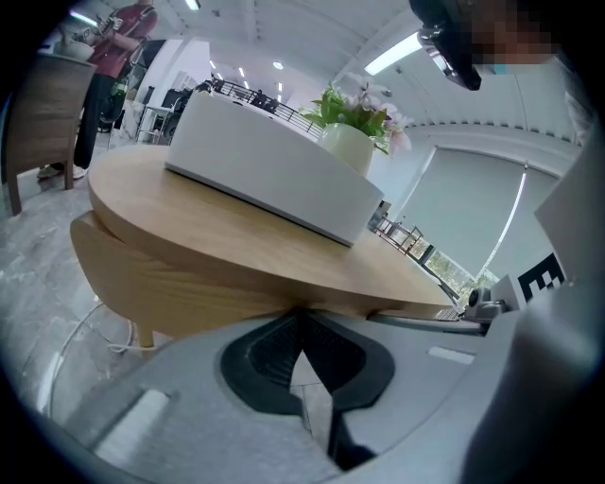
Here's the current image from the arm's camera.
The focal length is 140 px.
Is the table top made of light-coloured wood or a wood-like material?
Yes, it is.

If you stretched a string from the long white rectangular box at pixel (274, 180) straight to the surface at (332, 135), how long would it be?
~14.1 cm

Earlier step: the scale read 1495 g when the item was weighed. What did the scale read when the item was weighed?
1495 g

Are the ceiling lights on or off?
They are on.

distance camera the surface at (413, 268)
~40.8 cm

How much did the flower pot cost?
Can't tell from the photo.

